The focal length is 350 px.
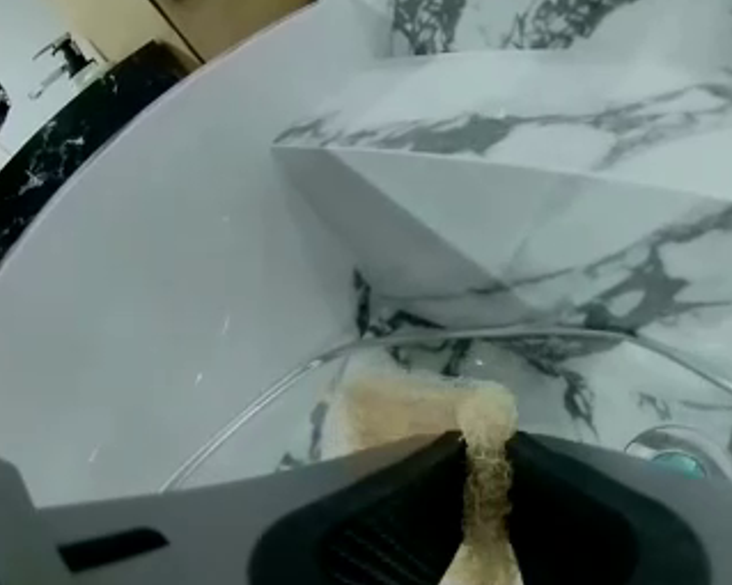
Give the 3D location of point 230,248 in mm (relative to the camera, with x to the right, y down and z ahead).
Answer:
(-59, -18, 155)

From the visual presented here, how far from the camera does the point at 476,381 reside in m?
0.18

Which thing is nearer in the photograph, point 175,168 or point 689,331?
point 689,331

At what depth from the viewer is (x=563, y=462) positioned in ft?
0.24

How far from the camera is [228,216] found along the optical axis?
0.15m

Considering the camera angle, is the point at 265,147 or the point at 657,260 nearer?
the point at 657,260

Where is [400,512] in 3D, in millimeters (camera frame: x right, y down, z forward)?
(5, 52, 77)

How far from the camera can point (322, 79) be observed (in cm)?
15.1

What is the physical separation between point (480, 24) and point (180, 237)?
0.489 ft

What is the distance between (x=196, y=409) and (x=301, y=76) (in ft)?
0.51

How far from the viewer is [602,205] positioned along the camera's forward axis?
0.07m

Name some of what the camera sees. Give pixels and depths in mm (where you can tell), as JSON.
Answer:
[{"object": "drain", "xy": [678, 455], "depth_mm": 108}, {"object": "yellowish sponge", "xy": [402, 411]}]

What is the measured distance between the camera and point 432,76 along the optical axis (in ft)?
0.42

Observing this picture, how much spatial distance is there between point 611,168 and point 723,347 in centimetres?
7.7

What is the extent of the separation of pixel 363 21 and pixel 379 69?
2.7cm

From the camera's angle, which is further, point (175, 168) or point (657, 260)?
point (175, 168)

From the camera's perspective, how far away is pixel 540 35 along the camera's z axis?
0.340 feet

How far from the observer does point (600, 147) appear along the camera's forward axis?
6.6cm
